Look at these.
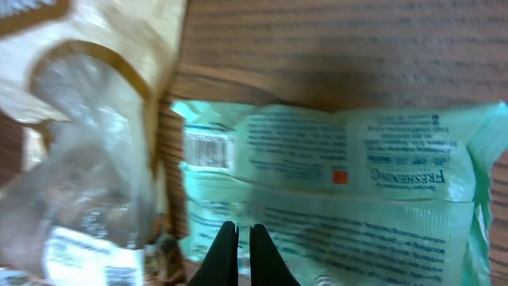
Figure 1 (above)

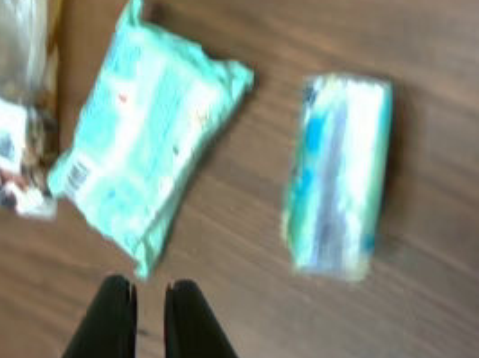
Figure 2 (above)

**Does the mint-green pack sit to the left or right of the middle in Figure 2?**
left

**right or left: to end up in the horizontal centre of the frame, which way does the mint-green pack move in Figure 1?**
left

